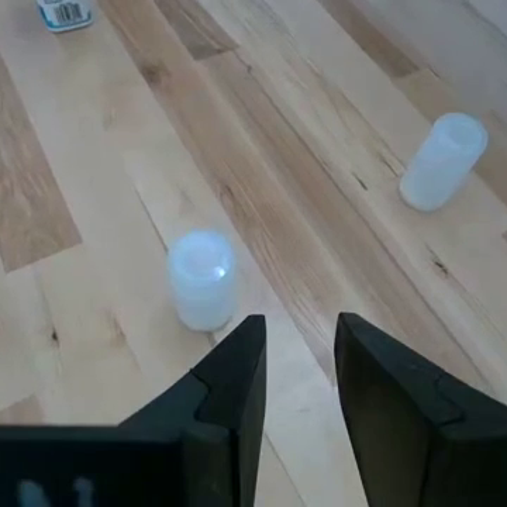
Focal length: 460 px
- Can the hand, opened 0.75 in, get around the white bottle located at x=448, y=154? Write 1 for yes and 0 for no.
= 0
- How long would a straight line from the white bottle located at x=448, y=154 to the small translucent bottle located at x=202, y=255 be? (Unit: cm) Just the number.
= 15.6
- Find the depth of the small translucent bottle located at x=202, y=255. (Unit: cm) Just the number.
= 21.4
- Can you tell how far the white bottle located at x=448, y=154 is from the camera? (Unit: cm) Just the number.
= 26.3
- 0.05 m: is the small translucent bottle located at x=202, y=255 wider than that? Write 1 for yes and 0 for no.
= 0
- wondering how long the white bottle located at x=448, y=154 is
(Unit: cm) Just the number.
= 6.6
